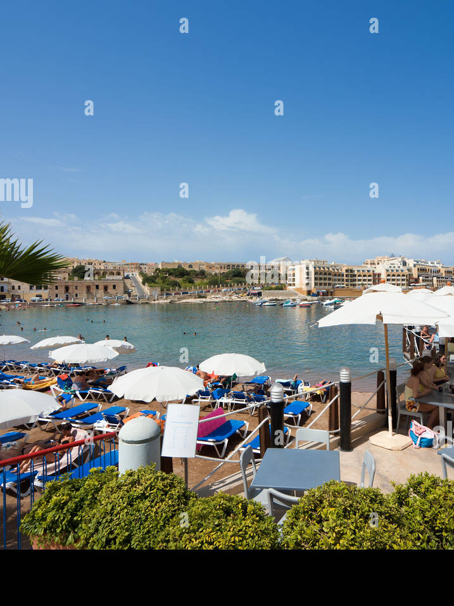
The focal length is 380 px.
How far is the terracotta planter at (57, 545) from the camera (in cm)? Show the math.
Edges: (31, 543), (76, 543)
Physical span ≈ 27.1 cm
Span in pixels = 76 − 31 = 45 px
Depth = focal length × physical span / span in pixels = 380 × 27.1 / 45 = 228.8 cm
